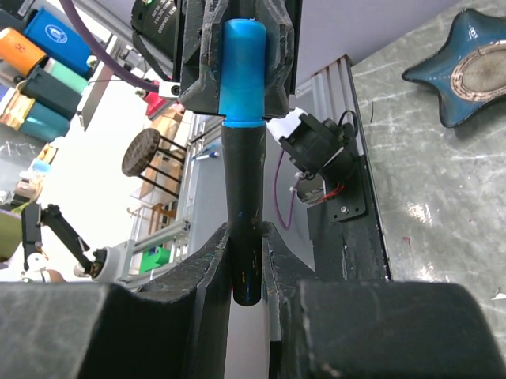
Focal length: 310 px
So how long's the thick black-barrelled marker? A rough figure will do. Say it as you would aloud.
Four inches.
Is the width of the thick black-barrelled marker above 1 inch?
No.
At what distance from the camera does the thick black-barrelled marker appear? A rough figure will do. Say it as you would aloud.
Four inches.
